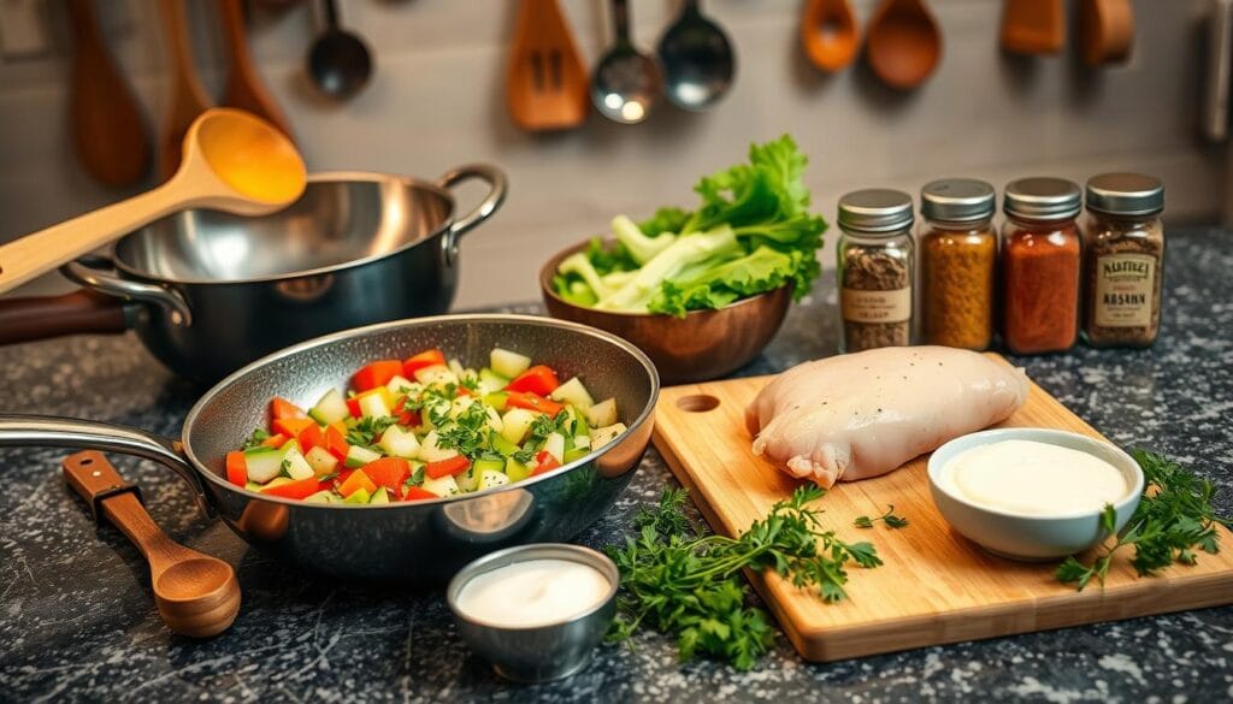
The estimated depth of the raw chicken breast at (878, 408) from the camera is 46.6 in.
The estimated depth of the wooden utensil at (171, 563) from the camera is 44.4 in.
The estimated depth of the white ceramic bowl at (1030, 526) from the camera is 41.1 in.
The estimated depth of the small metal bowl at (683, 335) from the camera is 52.3 in.
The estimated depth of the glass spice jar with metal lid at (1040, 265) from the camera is 52.5 in.
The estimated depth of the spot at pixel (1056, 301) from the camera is 53.3 in.
